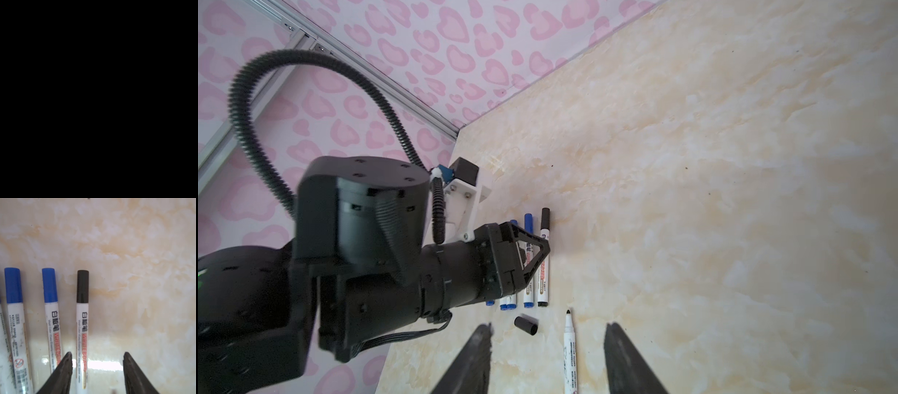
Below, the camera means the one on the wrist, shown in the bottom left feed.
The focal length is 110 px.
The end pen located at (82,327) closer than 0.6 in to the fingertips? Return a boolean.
False
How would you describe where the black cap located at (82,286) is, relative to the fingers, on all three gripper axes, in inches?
0.6 in to the left, 1.6 in up and 2.0 in forward
